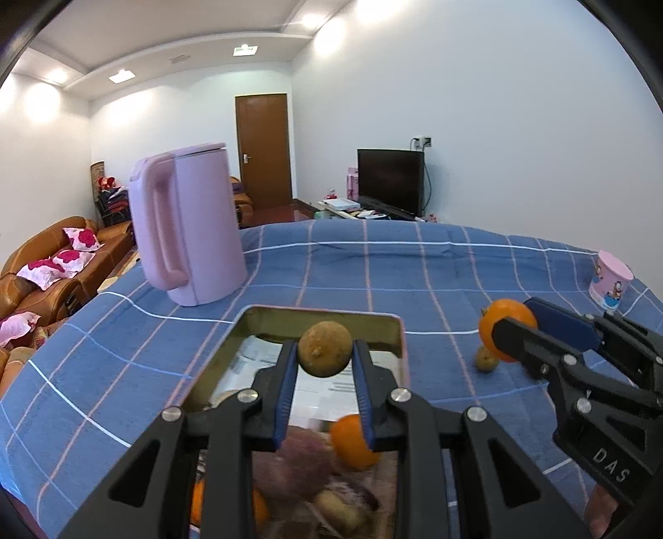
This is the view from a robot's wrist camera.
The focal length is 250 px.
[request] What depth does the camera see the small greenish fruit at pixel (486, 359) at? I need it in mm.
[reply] 198 mm
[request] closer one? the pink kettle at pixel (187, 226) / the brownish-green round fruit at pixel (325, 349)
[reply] the brownish-green round fruit
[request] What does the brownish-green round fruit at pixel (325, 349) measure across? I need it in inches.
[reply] 1.0 in
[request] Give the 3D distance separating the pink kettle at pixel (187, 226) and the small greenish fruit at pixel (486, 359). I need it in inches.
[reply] 14.3 in
